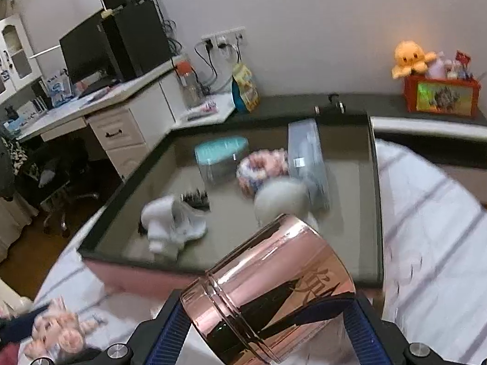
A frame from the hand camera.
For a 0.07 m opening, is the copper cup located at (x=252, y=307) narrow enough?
Yes.
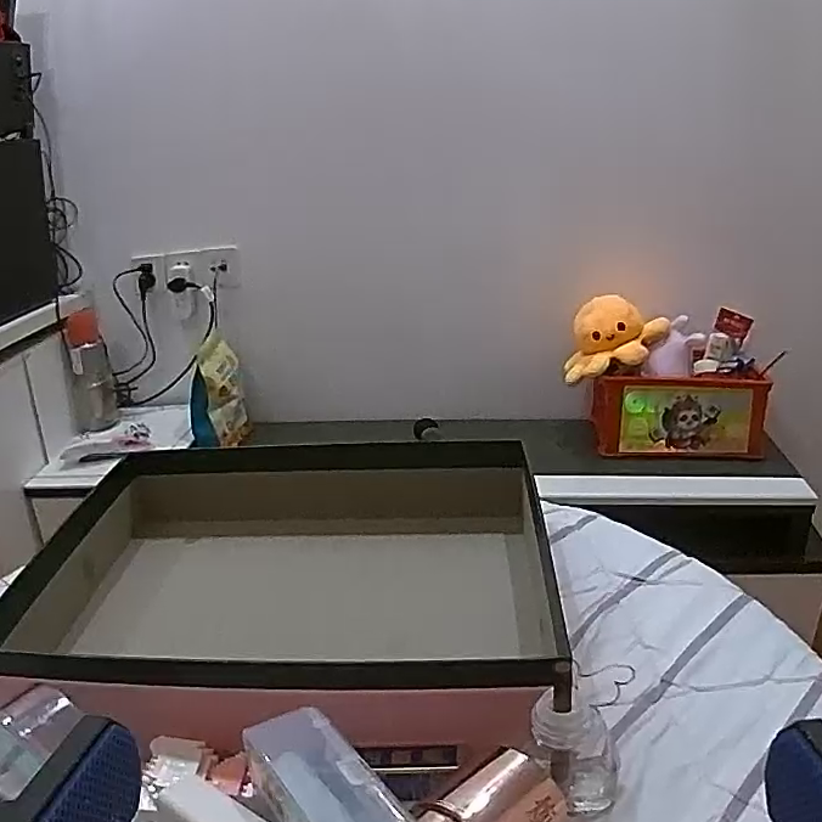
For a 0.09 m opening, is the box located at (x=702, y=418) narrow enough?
No.
